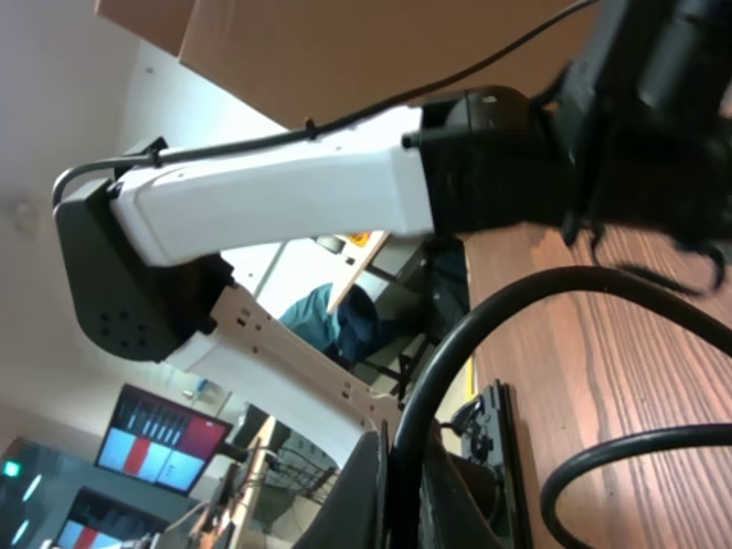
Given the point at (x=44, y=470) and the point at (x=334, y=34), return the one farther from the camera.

the point at (x=44, y=470)

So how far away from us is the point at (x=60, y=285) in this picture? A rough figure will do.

3.0 m

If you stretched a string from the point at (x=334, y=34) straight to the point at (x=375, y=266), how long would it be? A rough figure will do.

1.8 m

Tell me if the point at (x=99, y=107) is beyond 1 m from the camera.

yes

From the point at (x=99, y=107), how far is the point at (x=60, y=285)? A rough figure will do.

1.2 m

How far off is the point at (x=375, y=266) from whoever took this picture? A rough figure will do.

2.6 m

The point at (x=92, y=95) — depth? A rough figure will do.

2.4 m

